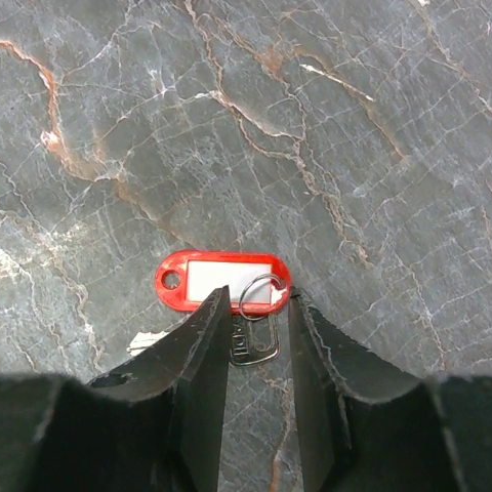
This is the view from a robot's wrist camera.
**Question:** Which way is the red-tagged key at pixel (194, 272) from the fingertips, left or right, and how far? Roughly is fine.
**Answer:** About 2 cm left.

